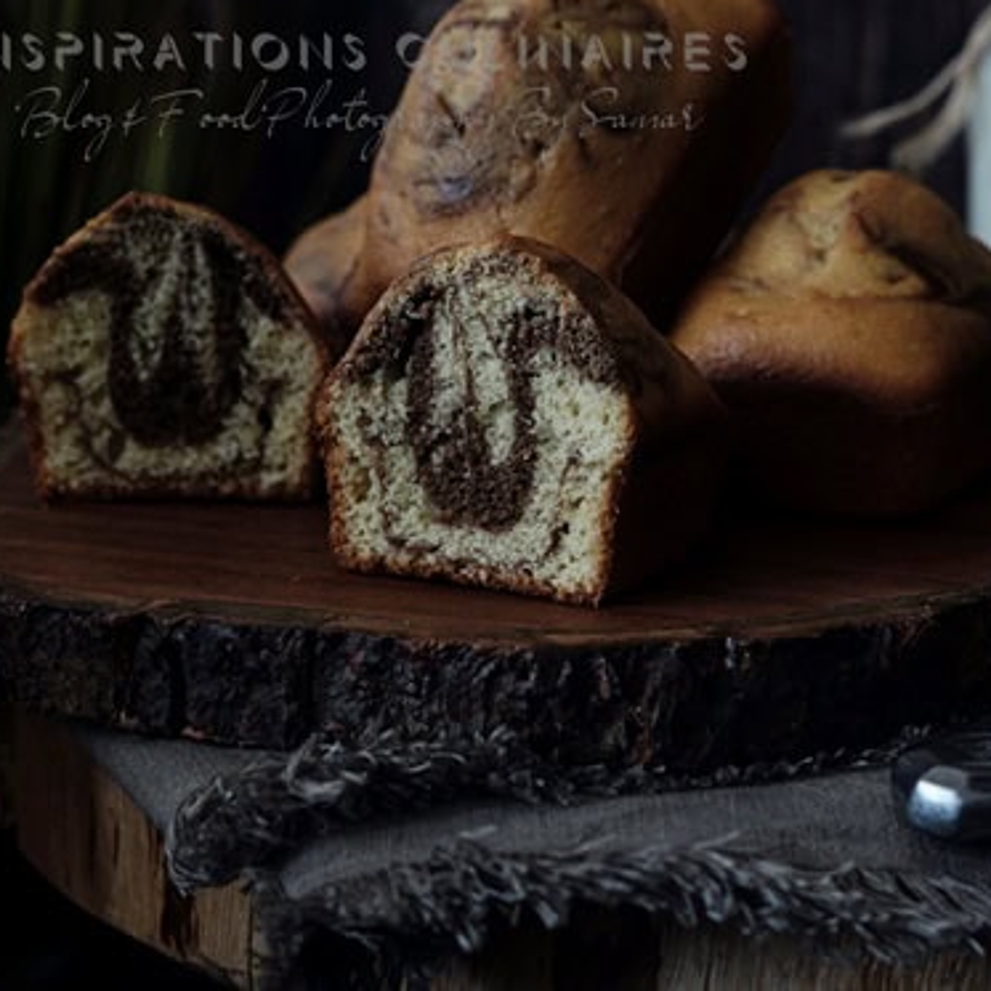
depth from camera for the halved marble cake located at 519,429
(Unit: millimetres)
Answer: 695
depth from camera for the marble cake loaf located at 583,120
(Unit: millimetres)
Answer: 746
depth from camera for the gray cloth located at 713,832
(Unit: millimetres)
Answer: 640
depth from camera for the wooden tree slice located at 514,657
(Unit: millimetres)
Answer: 654
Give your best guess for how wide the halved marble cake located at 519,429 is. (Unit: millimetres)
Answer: 68
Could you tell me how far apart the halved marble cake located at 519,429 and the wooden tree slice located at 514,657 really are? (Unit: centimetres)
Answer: 5.9
